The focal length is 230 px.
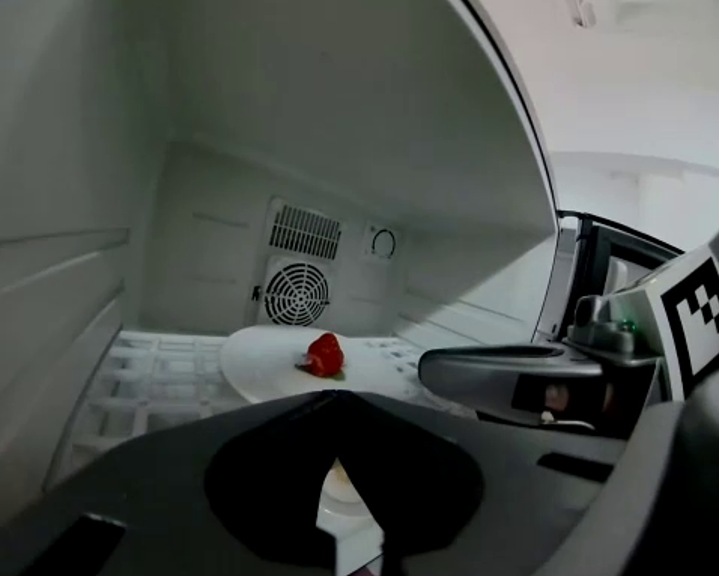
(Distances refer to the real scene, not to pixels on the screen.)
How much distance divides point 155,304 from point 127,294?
34mm

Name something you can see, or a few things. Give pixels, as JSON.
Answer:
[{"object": "fridge", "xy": [20, 263]}, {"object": "plate", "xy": [259, 363]}]

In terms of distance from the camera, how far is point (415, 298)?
33.2 cm

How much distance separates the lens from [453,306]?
0.291 meters

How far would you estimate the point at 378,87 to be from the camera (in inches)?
3.45

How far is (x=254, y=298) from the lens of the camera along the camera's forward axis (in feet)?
0.735

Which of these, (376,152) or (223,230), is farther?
(223,230)

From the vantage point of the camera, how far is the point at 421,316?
1.061ft

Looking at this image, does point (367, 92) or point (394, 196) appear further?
point (394, 196)

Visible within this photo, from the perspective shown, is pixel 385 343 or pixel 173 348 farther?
pixel 385 343

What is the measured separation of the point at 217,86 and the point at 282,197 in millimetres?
132

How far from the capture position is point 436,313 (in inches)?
12.11

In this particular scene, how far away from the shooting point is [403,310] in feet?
1.136

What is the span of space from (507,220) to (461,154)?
121 mm

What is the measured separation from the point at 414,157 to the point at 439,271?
0.189 metres

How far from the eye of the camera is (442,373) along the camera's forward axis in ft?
0.424

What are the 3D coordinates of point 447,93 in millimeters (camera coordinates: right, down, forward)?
(42, -88, 82)

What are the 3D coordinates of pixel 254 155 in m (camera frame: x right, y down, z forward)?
(-0.095, -0.124, 0.179)
